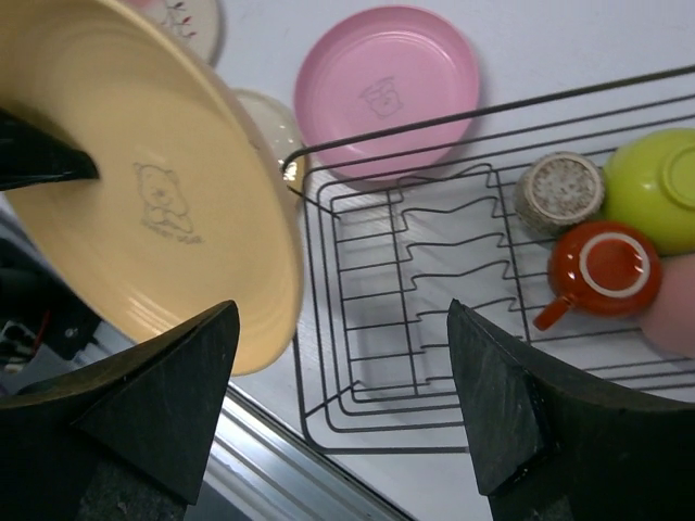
Q: Work out which of the surface at [136, 379] and the rack near [376, 271] is closer to the camera. Tell me briefly.
A: the surface at [136, 379]
Q: The surface at [58, 278] — depth? Tell me briefly.
A: Close to 20.8 inches.
Q: camera to the surface at [48, 128] distance pls
Tell me briefly.
A: 8.5 inches.
Q: How much distance separates the camera from the surface at [470, 225]? Tell me briefly.
A: Approximately 17.1 inches.
